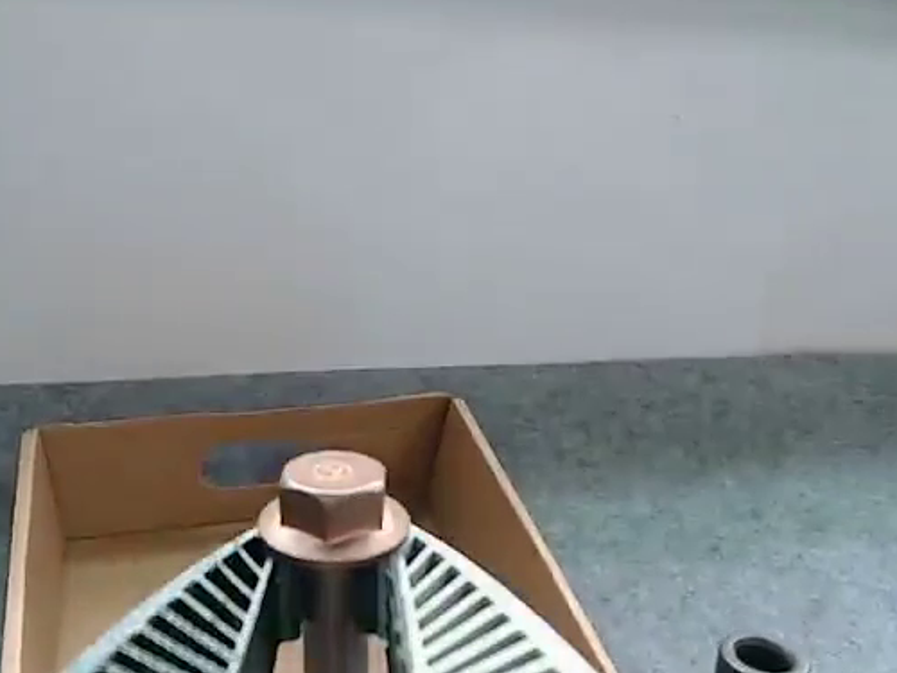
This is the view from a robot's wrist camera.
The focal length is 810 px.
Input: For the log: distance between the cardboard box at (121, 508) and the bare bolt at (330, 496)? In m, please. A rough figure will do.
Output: 0.25 metres
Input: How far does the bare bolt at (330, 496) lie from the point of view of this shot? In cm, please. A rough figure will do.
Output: 11 centimetres
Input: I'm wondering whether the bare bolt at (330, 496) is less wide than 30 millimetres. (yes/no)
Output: Yes
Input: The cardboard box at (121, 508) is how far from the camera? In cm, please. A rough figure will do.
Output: 34 centimetres
